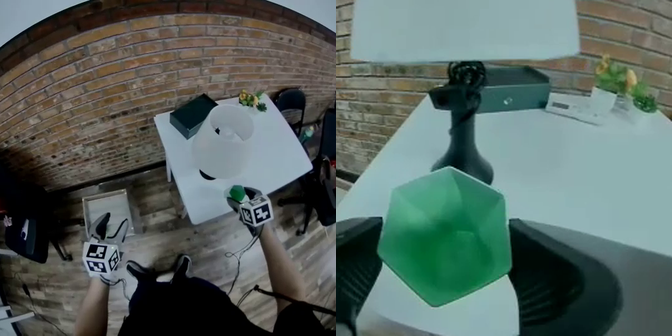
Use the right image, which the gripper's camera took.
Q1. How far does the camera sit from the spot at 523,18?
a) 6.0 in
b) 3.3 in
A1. b) 3.3 in

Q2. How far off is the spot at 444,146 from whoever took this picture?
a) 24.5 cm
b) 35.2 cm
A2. b) 35.2 cm

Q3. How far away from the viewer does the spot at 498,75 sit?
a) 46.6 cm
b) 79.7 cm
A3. a) 46.6 cm

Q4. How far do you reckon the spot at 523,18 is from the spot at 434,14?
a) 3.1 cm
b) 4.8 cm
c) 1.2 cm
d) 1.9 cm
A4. b) 4.8 cm

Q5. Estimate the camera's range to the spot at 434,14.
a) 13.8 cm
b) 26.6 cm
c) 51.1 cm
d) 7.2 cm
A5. d) 7.2 cm

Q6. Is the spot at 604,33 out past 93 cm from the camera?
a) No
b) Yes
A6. a) No

